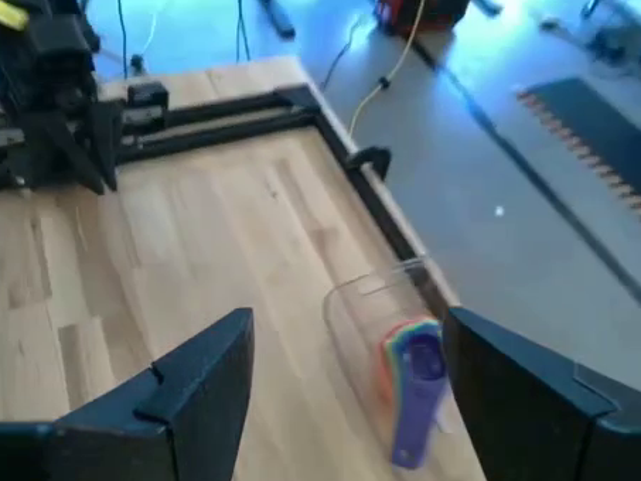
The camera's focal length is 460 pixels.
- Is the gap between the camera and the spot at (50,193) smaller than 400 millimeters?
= nope
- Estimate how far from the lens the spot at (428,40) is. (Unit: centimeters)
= 262.8
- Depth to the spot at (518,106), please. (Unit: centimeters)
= 236.2
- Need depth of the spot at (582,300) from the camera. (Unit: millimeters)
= 1689
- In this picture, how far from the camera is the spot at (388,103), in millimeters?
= 2229
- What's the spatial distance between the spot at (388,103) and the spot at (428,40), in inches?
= 27.0
